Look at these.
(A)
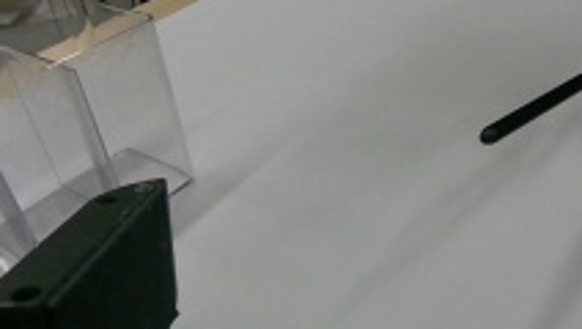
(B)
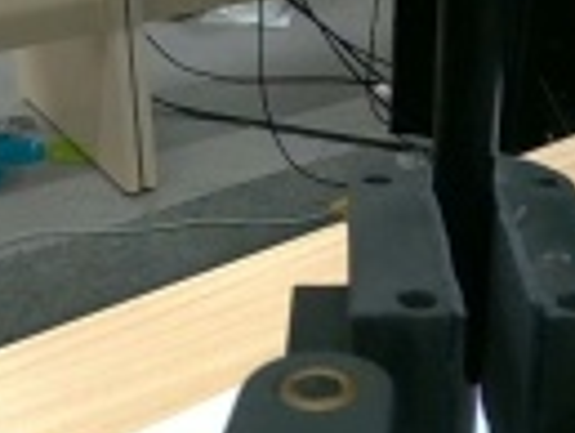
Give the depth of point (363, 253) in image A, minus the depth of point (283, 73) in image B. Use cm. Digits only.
-199.8

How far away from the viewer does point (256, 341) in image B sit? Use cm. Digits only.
40.4

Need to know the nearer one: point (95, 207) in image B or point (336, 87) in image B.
point (95, 207) in image B

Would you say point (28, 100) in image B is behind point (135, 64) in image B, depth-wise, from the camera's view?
yes

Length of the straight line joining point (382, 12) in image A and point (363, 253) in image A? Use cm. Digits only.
26.8

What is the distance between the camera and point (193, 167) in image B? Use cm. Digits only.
188.9

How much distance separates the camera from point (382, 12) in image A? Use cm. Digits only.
46.3

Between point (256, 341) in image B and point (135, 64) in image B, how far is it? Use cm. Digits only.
131.8

